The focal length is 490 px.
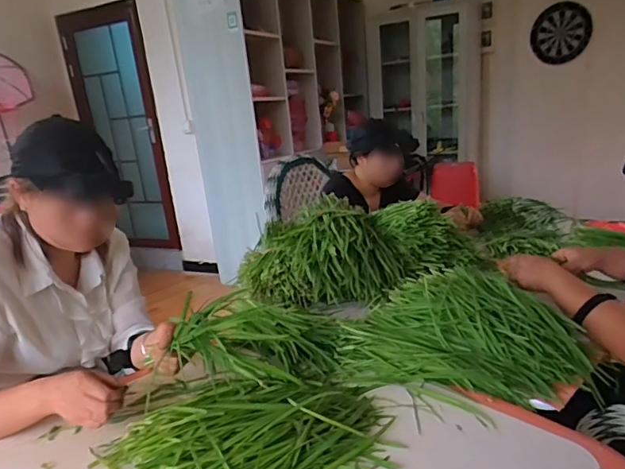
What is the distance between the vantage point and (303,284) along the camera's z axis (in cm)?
110.3

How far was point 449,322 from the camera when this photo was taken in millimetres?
872

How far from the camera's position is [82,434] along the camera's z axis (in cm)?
74.6

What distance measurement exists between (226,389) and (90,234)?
425 mm

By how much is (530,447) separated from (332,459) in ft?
0.888

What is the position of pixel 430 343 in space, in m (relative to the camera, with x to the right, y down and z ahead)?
(0.208, 0.192, 0.837)

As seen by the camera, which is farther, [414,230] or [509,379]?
[414,230]

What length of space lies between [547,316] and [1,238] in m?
0.981

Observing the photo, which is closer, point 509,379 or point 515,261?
point 509,379

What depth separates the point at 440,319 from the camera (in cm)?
88.1

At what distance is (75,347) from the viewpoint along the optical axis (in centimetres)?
93.5

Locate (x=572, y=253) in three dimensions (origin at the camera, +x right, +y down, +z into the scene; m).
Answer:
(0.626, 0.049, 1.155)

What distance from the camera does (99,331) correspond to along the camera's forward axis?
39.02 inches

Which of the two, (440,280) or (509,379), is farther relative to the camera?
(440,280)

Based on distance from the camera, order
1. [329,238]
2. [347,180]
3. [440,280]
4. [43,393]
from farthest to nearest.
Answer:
[347,180] > [329,238] > [440,280] > [43,393]

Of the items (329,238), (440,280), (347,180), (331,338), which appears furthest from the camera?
(347,180)

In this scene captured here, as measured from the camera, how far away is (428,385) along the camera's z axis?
2.559 feet

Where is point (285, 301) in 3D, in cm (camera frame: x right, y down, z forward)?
(-6.2, 16.2, 114.3)

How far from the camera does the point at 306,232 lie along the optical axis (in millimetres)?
1140

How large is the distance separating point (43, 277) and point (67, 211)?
13.7 centimetres

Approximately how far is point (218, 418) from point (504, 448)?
39.4cm

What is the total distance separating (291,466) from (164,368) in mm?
289

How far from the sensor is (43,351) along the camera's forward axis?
880 mm
